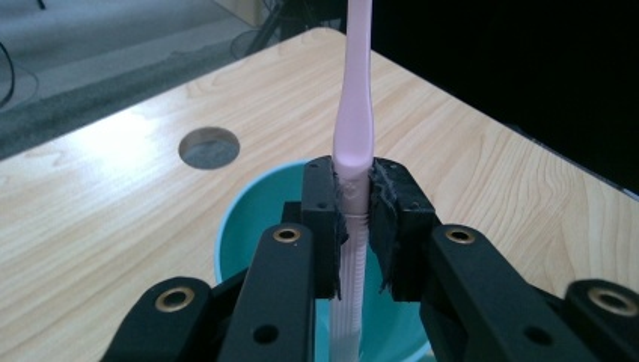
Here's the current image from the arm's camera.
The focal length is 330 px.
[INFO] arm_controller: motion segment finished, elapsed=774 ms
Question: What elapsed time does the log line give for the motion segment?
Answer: The log line gives an elapsed time of 774 ms.

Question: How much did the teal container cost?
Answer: I can't tell the price of the teal container from the photo.

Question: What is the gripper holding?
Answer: It is holding a pale pink handle that looks like part of a toothbrush.

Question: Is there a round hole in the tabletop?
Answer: Yes, there is a round hole in the wooden tabletop.

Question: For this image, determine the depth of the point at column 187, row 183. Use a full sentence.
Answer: Looking through the camera, the point at column 187, row 183 is about 25.2 centimeters away.

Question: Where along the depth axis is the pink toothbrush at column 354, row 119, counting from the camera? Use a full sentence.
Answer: From the viewpoint of this photo, the pink toothbrush at column 354, row 119 is 9.2 centimeters away.

